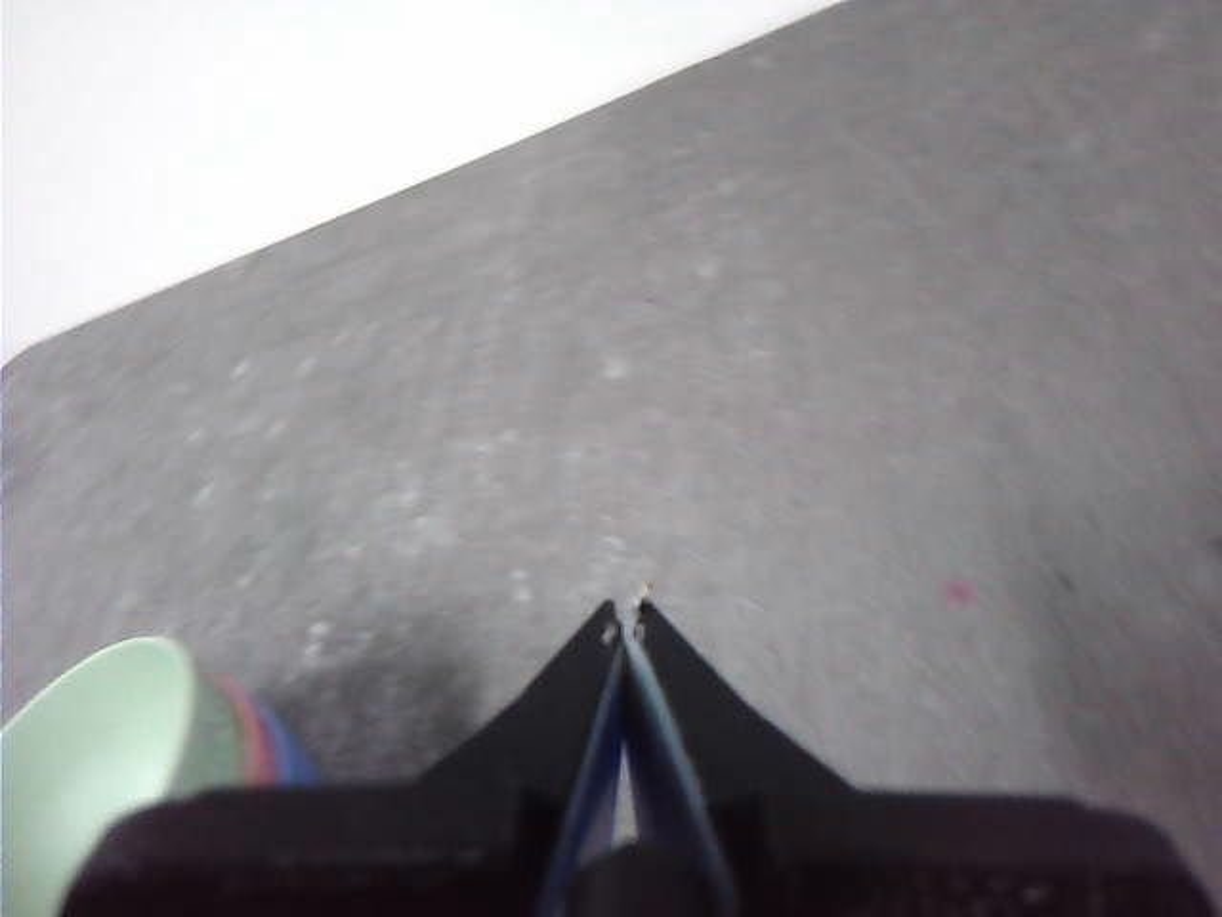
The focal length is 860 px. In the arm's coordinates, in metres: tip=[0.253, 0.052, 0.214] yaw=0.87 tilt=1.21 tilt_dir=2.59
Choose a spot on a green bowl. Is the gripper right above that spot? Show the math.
Green bowl: pixel (86, 755)
Going straight down, the gripper lands: below the image
Gap right in the image ≈ -0.285 m
Gap up in the image ≈ 0.092 m
Image right, in the arm's axes = (cos(yaw), sin(yaw)) = (cos(0.87), sin(0.87)) = (0.645, 0.764)
Image up, in the arm's axes = (-sin(yaw), cos(yaw)) = (-0.764, 0.645)
Move = gap right · image right + gap up · image up = -0.285 · (0.645, 0.764) + 0.092 · (-0.764, 0.645) = (-0.254, -0.158) m
Target = tip + move = (0.253, 0.052) + (-0.254, -0.158) = (-0.001, -0.106) m
Distance to move = √((-0.254)² + (-0.158)²) = 0.299 m
Lined up (within 0.02 m)? 0.299 ≥ 0.02, so no
